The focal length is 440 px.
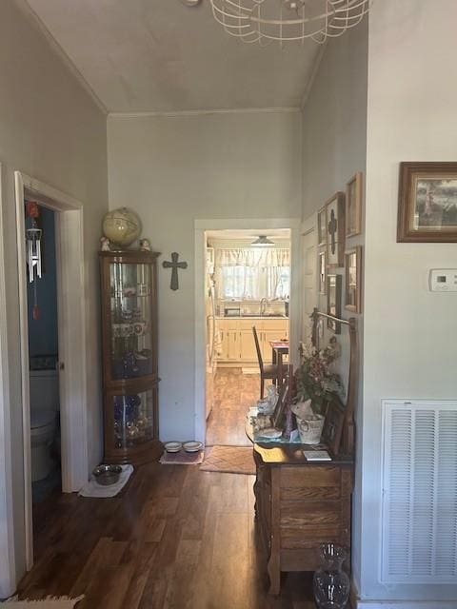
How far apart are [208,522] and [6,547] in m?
1.19

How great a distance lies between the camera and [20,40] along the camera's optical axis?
233 cm

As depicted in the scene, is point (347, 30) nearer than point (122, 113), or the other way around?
point (347, 30)

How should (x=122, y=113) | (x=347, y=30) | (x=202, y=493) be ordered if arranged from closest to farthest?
(x=347, y=30)
(x=202, y=493)
(x=122, y=113)

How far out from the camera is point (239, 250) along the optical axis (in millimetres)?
8289

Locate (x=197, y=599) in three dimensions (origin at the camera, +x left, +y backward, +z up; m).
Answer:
(0.15, -2.12, -1.43)

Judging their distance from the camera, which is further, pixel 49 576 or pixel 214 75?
pixel 214 75

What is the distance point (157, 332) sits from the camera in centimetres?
394

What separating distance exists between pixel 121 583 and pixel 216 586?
1.61 ft

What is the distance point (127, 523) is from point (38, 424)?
3.32 ft

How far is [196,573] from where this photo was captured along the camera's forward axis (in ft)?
7.57

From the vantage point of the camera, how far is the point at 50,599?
6.94ft

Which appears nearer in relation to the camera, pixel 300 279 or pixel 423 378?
pixel 423 378

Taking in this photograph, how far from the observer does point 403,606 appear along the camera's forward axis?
1.98 m

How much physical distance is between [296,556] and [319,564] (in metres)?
0.11

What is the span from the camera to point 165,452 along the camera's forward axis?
3.88m

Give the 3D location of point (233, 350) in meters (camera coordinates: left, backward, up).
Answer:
(-0.09, -7.85, -0.83)

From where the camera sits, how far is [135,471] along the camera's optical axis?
3570 mm

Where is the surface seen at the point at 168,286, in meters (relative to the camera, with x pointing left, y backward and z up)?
(0.54, -3.97, 0.16)

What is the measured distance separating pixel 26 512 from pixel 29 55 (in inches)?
98.6

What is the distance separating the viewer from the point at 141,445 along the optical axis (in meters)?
3.75

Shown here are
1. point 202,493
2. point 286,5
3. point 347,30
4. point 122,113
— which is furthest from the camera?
point 122,113

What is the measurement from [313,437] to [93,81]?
116 inches
